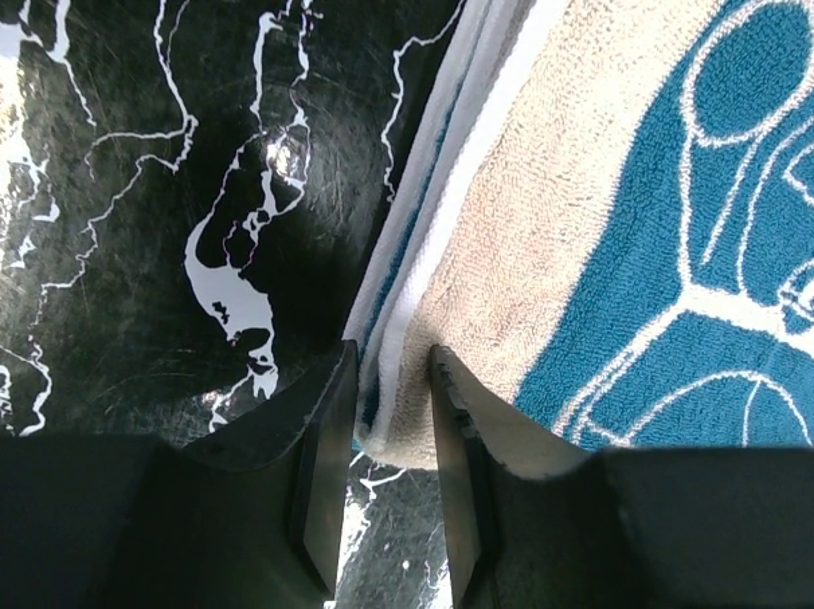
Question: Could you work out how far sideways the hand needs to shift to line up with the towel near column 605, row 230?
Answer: Right 6.4 cm.

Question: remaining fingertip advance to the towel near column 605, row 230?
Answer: 3.5 cm.

